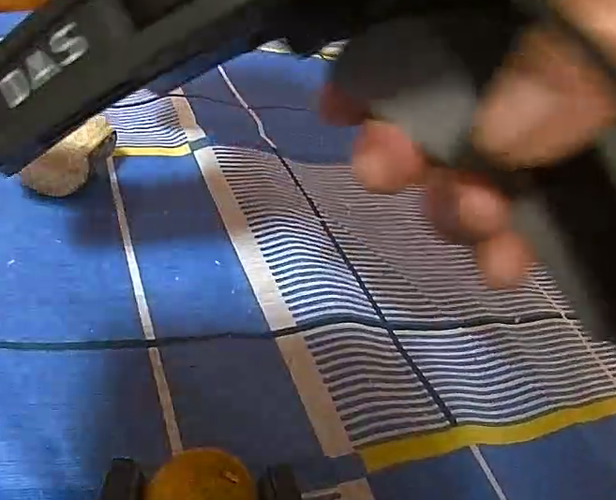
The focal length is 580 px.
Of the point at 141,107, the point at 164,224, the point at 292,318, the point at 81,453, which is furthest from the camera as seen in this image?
the point at 141,107

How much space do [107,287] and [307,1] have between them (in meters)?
0.113

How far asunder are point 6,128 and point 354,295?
127 millimetres

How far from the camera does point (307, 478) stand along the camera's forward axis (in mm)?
129

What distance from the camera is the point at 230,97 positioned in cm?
29.5

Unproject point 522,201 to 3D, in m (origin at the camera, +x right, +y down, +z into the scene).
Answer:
(0.041, -0.010, 0.104)

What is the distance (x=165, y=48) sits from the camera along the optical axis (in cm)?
7.9

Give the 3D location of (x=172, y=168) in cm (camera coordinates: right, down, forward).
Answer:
(-5.3, -3.4, 22.6)

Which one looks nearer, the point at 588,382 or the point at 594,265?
the point at 594,265

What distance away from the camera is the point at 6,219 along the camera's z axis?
17.2 cm

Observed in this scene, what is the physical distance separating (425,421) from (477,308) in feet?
0.223

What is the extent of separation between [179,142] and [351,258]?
0.303ft

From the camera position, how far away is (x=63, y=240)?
17.3cm

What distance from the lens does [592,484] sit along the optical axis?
0.152 meters

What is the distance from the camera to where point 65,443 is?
4.54 inches

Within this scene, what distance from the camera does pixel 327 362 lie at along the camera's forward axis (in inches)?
6.41

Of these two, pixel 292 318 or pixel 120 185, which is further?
pixel 120 185

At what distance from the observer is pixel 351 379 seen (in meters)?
0.160

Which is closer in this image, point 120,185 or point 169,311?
point 169,311

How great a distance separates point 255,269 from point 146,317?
44 millimetres

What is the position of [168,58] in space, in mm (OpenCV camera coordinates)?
(-20, -29, 82)

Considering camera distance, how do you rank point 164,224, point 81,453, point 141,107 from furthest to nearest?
1. point 141,107
2. point 164,224
3. point 81,453
